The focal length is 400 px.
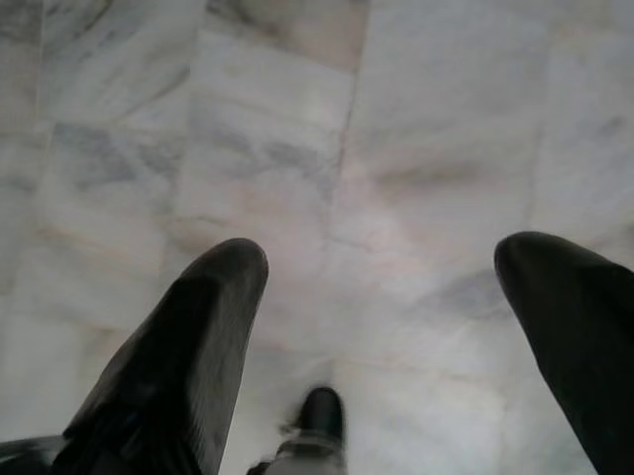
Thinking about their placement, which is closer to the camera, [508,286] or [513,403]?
[508,286]

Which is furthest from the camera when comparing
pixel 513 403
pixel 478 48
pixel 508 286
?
pixel 478 48

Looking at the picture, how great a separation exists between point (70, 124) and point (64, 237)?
0.756 feet

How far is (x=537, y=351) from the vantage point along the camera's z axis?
87 mm

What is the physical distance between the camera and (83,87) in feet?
2.641

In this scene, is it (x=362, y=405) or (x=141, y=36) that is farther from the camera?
(x=141, y=36)

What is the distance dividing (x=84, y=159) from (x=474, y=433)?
33.12 inches

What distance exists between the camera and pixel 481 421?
0.611 meters

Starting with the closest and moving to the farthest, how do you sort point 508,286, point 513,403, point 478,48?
point 508,286 → point 513,403 → point 478,48

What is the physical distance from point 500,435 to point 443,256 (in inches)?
11.14

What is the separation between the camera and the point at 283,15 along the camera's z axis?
77.6 cm

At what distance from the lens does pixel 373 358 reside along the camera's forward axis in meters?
0.632

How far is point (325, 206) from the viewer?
67.8cm

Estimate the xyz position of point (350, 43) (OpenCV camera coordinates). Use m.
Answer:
(0.060, -0.359, 0.741)

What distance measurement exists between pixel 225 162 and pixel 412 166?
0.327 m

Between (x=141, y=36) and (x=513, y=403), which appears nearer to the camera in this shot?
(x=513, y=403)

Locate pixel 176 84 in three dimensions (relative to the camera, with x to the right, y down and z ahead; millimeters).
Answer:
(-273, -293, 771)

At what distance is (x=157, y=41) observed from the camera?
802 mm

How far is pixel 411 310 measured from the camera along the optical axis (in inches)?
25.17

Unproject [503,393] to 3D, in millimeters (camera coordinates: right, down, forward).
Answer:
(287, 243, 616)

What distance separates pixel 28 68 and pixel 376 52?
713mm

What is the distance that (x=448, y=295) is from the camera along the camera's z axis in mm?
640

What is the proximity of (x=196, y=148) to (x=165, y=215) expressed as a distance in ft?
0.433
